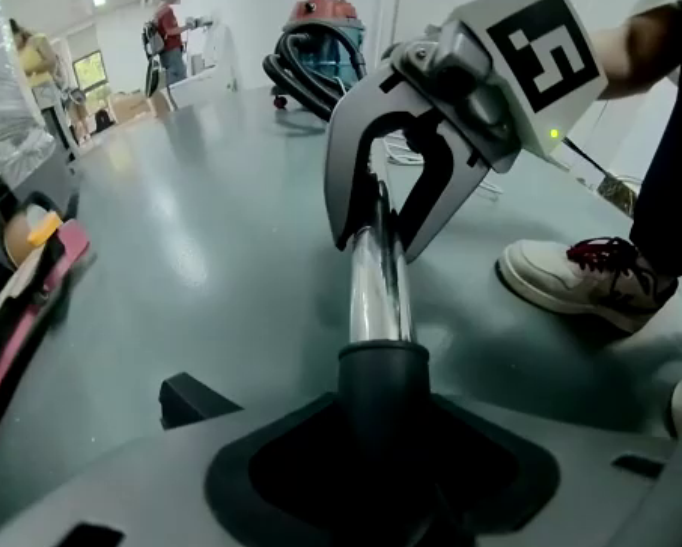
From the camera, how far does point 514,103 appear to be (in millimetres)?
88

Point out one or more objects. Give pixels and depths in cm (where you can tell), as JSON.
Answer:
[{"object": "chrome tube", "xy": [378, 284], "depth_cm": 11.2}, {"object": "red vacuum cleaner", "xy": [321, 36]}]

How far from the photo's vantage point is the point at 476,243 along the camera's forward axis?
30.6 cm

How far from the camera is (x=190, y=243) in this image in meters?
0.314

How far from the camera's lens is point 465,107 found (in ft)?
0.343

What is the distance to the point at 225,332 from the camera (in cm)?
22.4

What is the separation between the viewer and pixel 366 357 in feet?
0.296

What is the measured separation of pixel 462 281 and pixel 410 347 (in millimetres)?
209

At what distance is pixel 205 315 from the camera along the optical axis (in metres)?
0.237

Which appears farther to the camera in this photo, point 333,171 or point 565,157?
point 565,157

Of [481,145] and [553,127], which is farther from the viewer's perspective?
[481,145]

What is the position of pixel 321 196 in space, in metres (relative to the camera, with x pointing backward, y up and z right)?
(-0.378, 0.129, -0.035)

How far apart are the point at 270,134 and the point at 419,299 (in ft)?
2.082

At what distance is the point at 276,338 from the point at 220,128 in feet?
2.701

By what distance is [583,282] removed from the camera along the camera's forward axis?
0.184 m

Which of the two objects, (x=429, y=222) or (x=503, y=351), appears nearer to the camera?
(x=429, y=222)

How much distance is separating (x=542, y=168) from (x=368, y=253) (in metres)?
0.888

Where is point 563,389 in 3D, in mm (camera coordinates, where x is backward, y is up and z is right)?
(-158, -127, 239)
